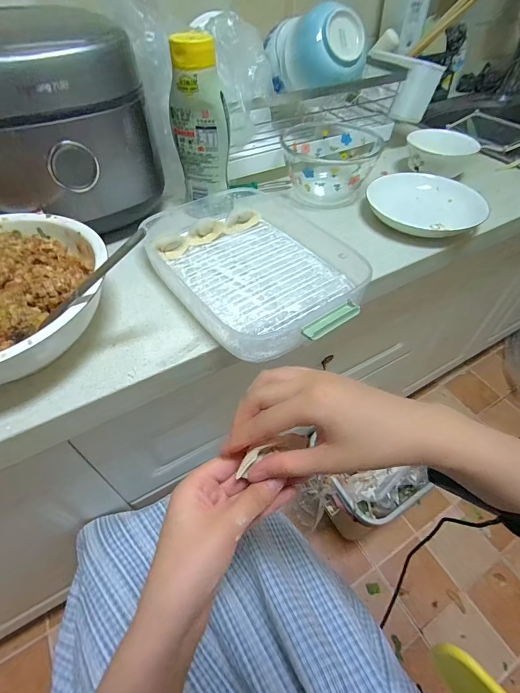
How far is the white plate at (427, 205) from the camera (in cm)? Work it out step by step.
Edge pixels: (366, 196), (489, 214)
Actual size ≈ 20.2 cm
Size in the image = √((489 − 366)² + (214 − 196)²) = 124 px
Focal length ≈ 350 px
Depth = focal length × actual size / size in the image = 350 × 20.2 / 124 = 57.0 cm
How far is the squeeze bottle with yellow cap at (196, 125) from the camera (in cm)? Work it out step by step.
Edge pixels: (184, 31), (211, 195)
Actual size ≈ 22.6 cm
Size in the image = √((211 − 184)² + (195 − 31)²) = 166 px
Depth = focal length × actual size / size in the image = 350 × 22.6 / 166 = 47.7 cm
